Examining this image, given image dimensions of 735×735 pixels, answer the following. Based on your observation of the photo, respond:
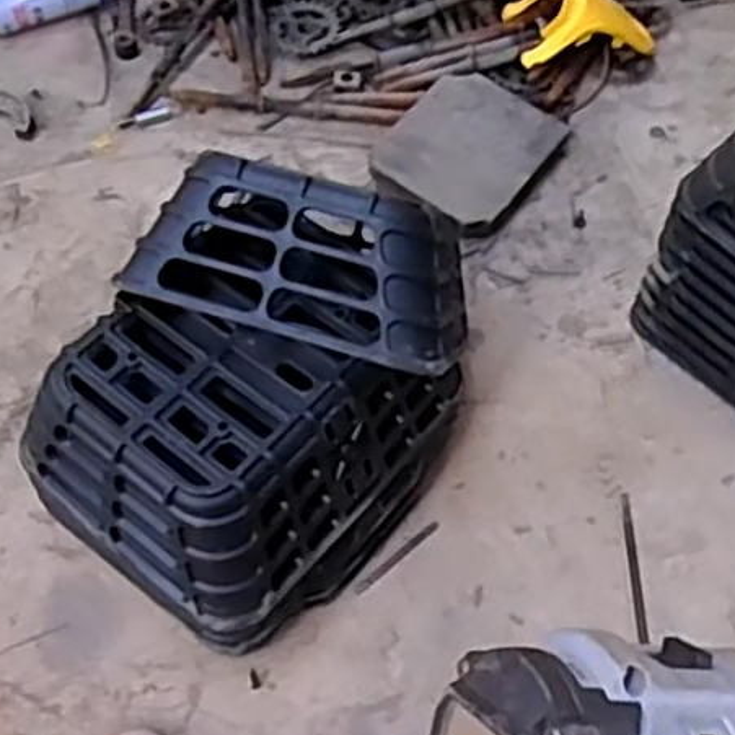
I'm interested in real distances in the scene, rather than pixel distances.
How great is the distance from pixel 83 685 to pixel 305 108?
71.9 cm

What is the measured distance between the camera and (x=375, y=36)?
1303 millimetres

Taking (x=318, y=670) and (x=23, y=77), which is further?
(x=23, y=77)

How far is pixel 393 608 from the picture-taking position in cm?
89.9

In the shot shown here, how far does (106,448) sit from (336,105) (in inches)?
25.06

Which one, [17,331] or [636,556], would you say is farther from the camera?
[17,331]

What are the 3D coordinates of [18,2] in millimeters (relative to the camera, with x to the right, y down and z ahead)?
(-434, -454, 1288)

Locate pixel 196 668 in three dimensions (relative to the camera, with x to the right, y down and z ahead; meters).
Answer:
(-0.144, 0.254, 0.861)

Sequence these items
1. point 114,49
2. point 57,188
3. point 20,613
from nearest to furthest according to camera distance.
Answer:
point 20,613 < point 57,188 < point 114,49

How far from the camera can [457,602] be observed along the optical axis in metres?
0.912

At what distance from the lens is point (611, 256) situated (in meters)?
1.146

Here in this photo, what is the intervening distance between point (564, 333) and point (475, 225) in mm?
158

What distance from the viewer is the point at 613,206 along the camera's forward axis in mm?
1190

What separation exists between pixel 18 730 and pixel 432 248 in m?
0.510

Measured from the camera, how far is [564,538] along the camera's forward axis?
3.108 ft

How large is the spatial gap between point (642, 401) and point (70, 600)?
22.58 inches

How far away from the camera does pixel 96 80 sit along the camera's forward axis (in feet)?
4.147

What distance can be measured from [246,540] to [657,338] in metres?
0.514

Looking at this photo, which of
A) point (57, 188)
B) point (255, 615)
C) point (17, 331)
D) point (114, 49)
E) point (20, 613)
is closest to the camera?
point (255, 615)

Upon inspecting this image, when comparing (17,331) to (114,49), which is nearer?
(17,331)

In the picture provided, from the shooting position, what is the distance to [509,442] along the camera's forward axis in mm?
997

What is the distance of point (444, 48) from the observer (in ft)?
4.186

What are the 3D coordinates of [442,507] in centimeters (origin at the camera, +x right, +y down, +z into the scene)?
(6.9, 13.0, 95.8)
